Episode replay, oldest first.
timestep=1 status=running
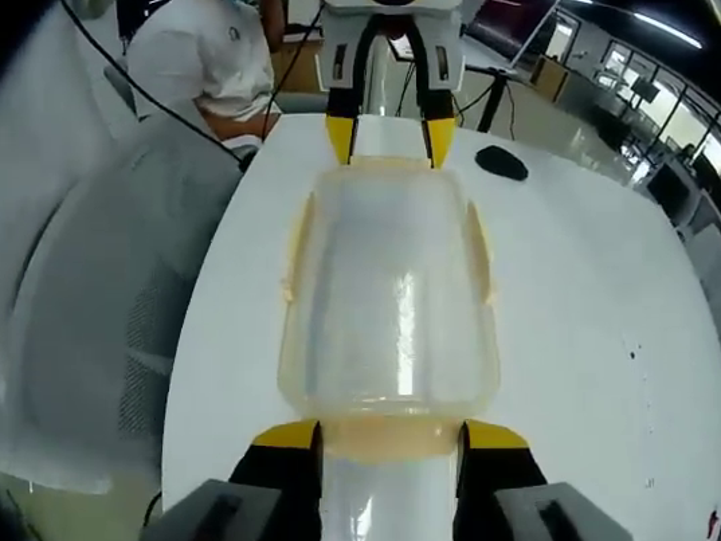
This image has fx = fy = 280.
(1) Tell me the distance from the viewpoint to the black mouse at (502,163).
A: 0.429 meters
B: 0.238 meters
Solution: A
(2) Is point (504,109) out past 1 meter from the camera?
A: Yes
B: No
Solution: A
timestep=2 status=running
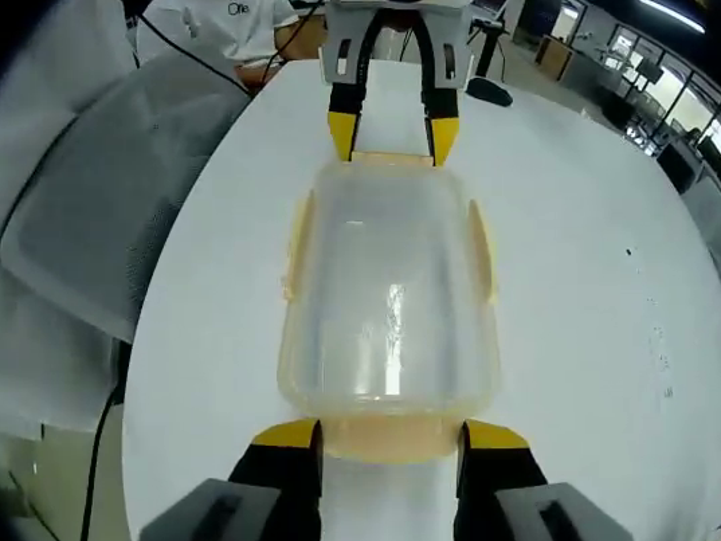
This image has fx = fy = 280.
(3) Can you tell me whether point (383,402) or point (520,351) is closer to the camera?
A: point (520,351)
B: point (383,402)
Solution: B
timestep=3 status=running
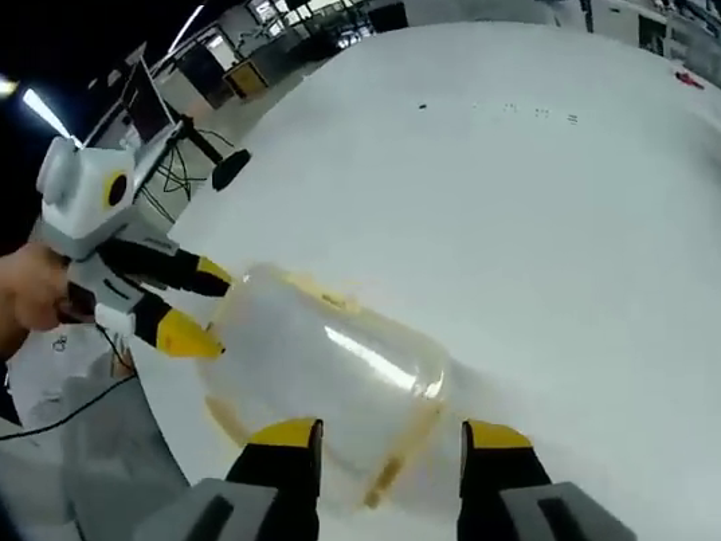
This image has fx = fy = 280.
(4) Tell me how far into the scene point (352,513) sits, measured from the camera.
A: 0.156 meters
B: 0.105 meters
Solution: A
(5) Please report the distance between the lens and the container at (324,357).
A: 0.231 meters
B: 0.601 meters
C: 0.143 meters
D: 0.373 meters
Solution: A
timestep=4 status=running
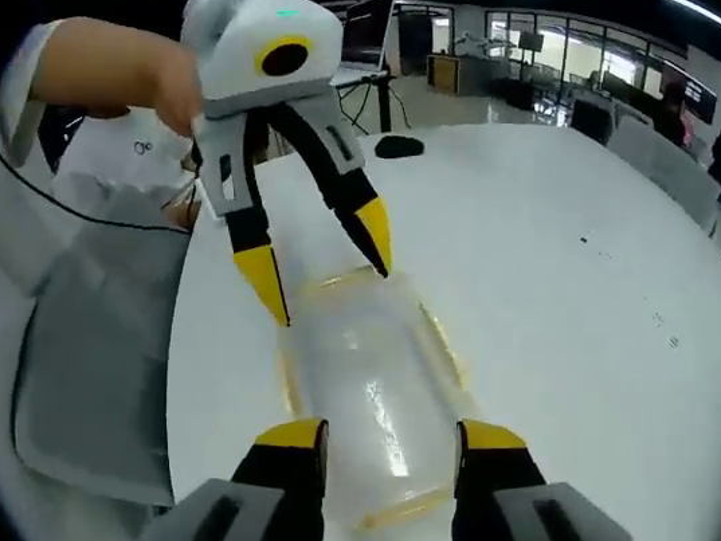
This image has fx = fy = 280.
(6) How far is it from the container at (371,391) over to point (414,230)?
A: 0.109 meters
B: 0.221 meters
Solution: B
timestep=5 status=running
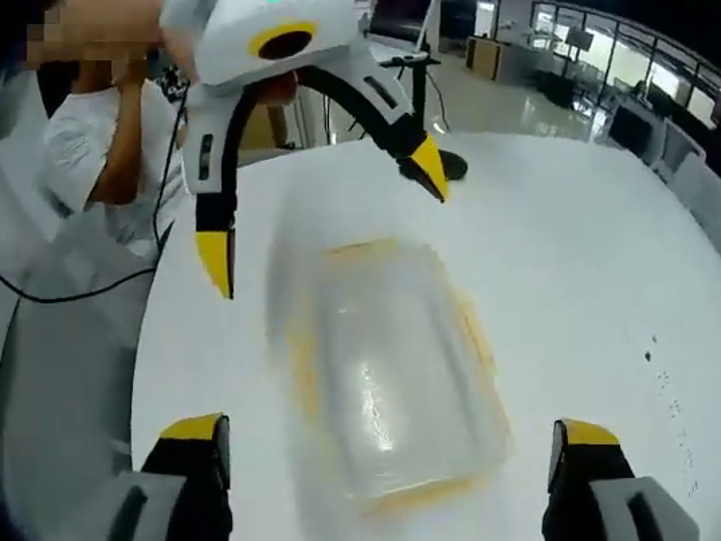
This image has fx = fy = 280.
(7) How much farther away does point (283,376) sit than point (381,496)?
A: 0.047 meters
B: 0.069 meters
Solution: B
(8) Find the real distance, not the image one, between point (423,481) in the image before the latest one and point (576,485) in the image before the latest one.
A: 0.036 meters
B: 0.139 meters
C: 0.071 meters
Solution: B
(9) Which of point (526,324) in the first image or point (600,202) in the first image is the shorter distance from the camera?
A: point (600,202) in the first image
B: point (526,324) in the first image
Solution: B
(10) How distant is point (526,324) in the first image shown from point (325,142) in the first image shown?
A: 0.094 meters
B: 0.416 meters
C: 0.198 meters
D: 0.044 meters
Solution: B
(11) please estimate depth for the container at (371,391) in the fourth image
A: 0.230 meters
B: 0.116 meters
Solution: A
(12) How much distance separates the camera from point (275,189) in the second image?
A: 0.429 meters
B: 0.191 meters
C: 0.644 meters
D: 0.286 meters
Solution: D
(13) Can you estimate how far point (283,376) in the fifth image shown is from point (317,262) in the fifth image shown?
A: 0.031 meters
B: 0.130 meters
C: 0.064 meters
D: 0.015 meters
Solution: B
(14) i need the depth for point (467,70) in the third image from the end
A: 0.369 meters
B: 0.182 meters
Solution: A
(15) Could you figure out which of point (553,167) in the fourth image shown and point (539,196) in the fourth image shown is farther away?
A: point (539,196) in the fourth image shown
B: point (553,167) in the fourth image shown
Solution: B
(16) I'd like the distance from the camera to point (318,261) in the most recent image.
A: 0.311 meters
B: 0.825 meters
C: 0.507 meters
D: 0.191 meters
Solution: A
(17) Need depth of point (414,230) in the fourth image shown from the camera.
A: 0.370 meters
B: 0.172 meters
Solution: A
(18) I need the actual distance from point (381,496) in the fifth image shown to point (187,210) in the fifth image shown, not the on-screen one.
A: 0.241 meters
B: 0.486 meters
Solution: B
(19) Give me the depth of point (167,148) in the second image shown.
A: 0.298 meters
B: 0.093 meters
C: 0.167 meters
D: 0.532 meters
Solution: A
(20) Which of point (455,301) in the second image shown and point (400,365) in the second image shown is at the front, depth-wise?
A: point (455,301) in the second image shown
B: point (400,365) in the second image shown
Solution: B
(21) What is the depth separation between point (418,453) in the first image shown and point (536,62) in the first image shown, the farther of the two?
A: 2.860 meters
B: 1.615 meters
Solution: A
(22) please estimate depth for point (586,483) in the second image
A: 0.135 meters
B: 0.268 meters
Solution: A
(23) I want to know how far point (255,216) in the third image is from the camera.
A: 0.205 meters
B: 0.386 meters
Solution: B
